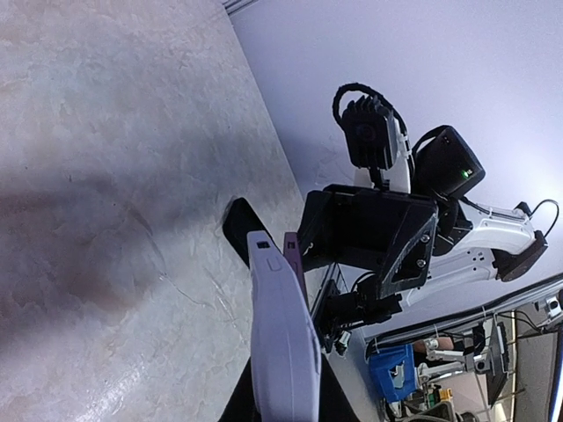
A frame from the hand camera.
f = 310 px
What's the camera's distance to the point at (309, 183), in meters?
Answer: 0.776
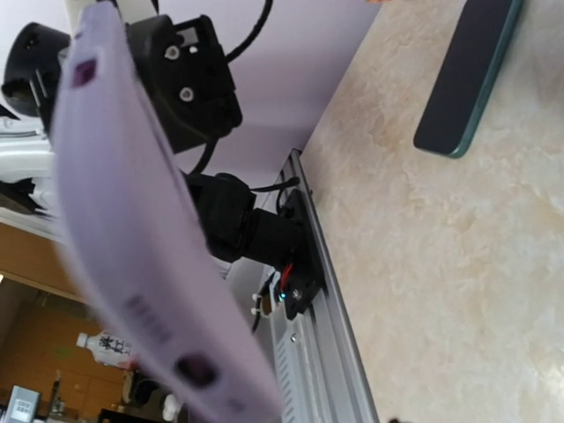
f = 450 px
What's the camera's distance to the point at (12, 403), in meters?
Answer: 2.968
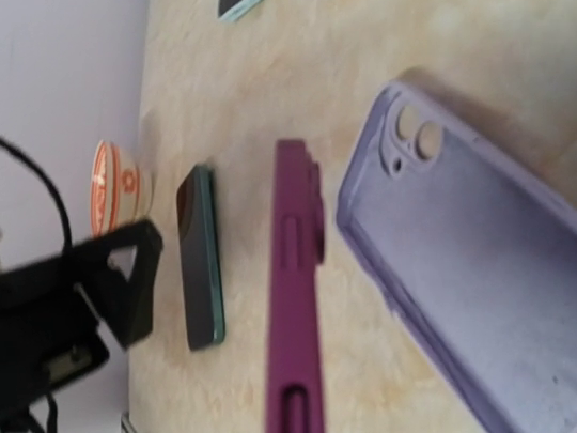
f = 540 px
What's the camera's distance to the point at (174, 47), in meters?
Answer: 0.576
